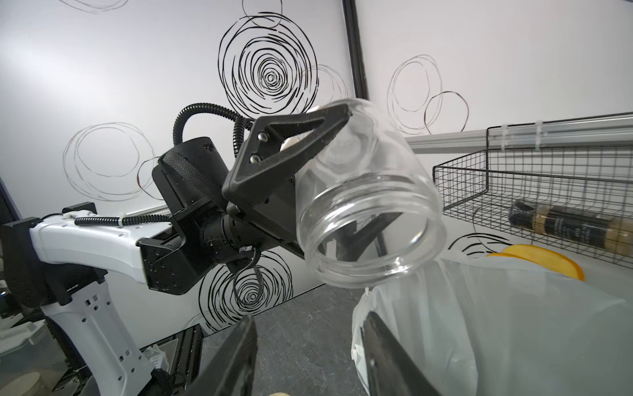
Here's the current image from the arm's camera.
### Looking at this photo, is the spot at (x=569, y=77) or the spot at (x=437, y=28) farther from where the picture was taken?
spot at (x=437, y=28)

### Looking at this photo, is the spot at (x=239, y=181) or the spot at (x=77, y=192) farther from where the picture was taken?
spot at (x=77, y=192)

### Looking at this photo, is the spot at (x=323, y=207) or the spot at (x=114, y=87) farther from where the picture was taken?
spot at (x=114, y=87)

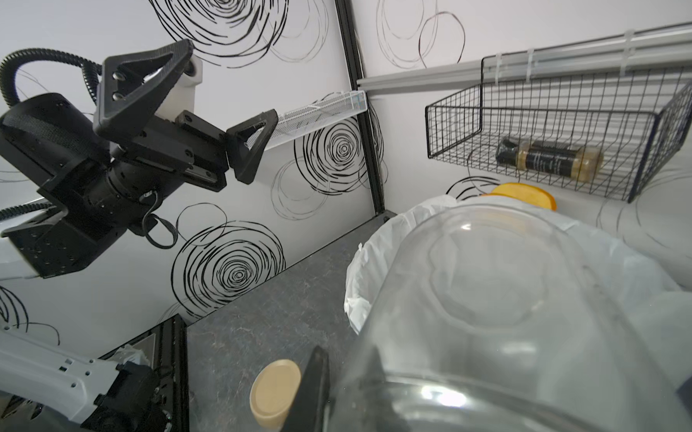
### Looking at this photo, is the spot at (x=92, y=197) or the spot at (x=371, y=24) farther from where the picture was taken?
spot at (x=371, y=24)

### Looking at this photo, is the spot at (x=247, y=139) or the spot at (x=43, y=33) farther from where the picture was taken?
spot at (x=43, y=33)

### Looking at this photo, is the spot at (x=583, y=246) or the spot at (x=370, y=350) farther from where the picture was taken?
spot at (x=583, y=246)

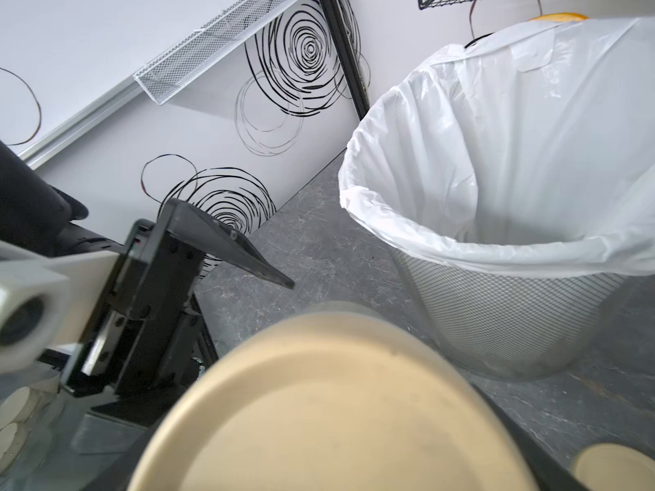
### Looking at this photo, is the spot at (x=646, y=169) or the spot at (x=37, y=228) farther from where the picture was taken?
spot at (x=646, y=169)

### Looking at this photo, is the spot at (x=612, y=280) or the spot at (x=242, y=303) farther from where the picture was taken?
spot at (x=242, y=303)

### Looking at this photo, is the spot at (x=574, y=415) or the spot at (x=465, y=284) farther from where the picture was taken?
spot at (x=574, y=415)

